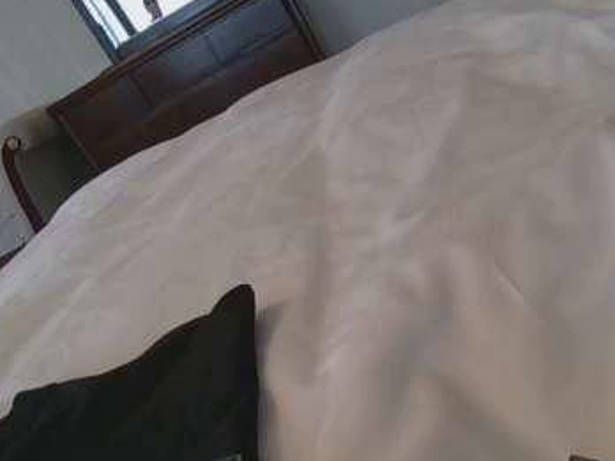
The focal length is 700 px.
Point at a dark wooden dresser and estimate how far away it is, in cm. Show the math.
Position in the image: (253, 39)
Endpoints: (70, 136), (301, 13)
Size in pixels = sqrt((301 - 70)**2 + (136 - 13)**2) = 262 px
True size ~ 113.6 cm
Depth = focal length * true size / size in pixels = 700 * 113.6 / 262 = 303.5 cm
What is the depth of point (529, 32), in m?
0.640
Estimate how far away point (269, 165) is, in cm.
71.8
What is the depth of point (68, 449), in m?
0.369
